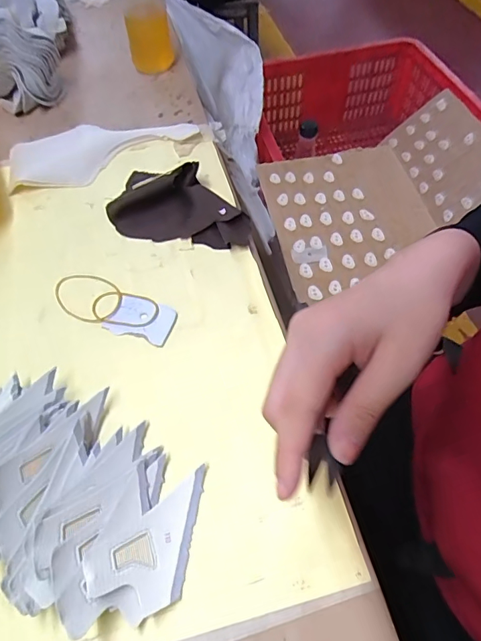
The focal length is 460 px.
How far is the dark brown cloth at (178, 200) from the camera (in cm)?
43.0
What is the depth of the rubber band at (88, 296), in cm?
37.8
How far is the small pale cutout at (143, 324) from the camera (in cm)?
36.6
